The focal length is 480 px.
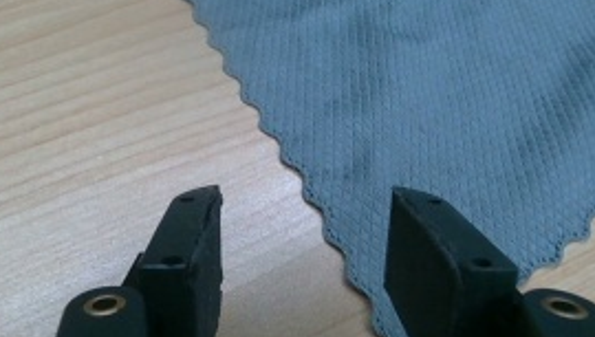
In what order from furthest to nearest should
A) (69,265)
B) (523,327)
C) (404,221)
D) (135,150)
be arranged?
(135,150)
(69,265)
(404,221)
(523,327)

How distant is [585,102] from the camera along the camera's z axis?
0.17 metres

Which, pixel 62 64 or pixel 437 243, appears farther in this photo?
pixel 62 64

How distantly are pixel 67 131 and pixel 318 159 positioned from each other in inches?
3.01

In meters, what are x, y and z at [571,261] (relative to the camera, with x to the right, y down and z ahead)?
(0.077, 0.026, 0.138)

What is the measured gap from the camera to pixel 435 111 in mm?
163

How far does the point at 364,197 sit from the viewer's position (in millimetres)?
141

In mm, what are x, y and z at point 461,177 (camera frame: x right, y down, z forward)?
(49, 3, 149)

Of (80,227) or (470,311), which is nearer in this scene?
(470,311)

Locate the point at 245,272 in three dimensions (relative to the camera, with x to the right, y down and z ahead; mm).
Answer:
(-14, 27, 123)

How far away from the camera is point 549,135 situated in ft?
0.54

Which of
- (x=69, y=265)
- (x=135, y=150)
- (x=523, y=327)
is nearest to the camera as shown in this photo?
(x=523, y=327)

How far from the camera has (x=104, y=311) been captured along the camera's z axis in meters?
0.06

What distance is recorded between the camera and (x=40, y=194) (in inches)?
5.02

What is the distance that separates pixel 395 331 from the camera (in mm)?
120

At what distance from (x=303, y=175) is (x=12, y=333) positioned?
0.284ft

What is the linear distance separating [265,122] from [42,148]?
0.220 feet

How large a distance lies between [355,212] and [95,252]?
0.07 meters

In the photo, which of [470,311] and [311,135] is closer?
[470,311]

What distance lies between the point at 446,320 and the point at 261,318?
0.06m

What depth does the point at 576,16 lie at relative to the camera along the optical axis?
20.1 cm

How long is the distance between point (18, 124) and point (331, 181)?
0.10 m

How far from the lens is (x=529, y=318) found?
6.6 centimetres
